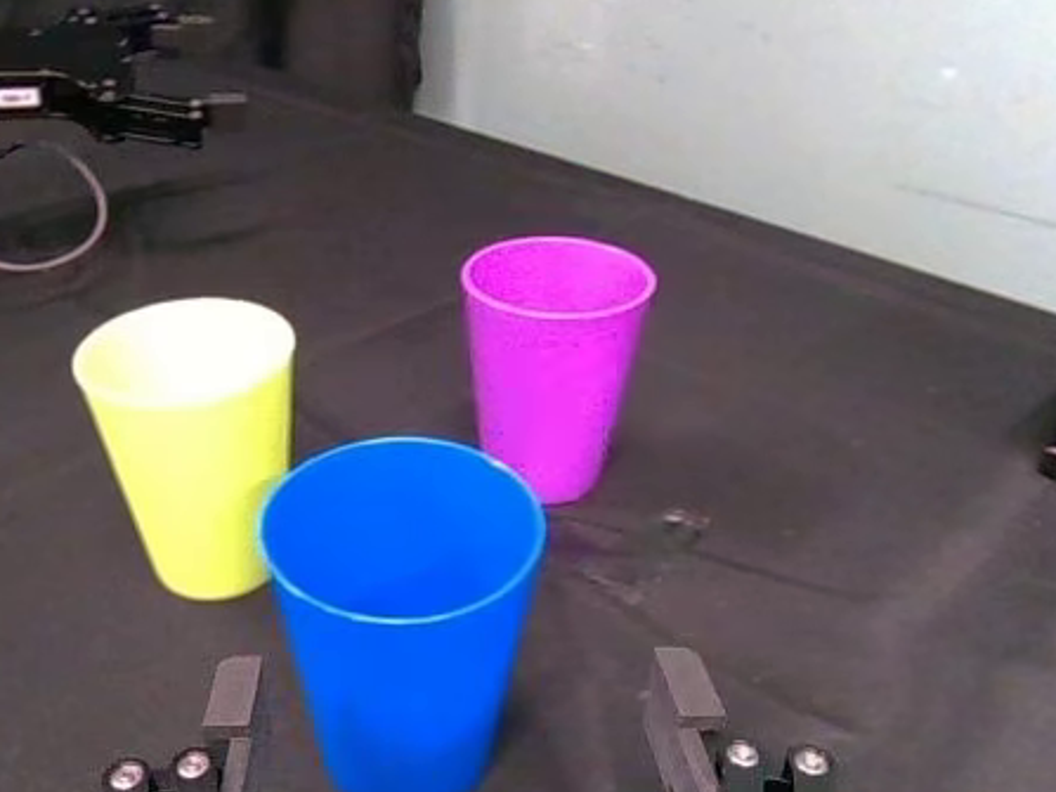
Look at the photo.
### width of the yellow-green cup at (192, 438)?
A) 54 millimeters
B) 91 millimeters
A

### As seen in the photo, which lies farther from the camera: the yellow-green cup at (192, 438) or the purple cup at (558, 362)?
A) the yellow-green cup
B) the purple cup
B

### Along the viewing direction, how far away is the blue cup at (402, 589)?
A) 258 millimeters
B) 447 millimeters
A

### How far from the purple cup at (558, 362) is the blue cup at (402, 589)?
A) 49 millimeters
B) 26 millimeters
C) 14 millimeters
D) 93 millimeters
D

### Need to know how long the yellow-green cup at (192, 438) is before moving on.
A) 96 millimeters
B) 183 millimeters
C) 27 millimeters
D) 50 millimeters
A

